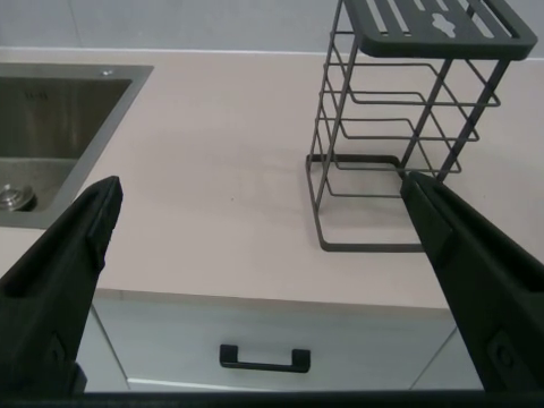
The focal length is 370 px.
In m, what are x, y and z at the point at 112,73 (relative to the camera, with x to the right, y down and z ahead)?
(-0.290, -0.238, 0.652)

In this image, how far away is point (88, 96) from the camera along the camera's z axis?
2.124 ft

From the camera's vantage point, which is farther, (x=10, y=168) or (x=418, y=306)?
(x=10, y=168)

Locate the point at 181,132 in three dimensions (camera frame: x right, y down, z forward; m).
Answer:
(-0.129, -0.102, 0.521)

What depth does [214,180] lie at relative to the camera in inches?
17.54

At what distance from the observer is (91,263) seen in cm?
10.0

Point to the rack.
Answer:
[415,113]

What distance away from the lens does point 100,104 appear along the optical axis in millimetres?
651

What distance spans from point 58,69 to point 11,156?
0.21 metres

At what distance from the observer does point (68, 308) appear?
0.08 meters

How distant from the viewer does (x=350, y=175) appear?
18.37 inches

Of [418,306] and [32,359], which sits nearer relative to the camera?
[32,359]

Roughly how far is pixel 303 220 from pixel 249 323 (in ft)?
0.40

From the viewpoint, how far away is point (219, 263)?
0.35m

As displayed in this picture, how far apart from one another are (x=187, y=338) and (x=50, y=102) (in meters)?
0.53

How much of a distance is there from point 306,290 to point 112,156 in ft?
1.01

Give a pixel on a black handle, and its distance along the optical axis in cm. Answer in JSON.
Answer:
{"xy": [264, 366], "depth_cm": 42.2}

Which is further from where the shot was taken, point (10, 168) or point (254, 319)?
point (10, 168)

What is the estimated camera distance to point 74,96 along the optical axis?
649 mm
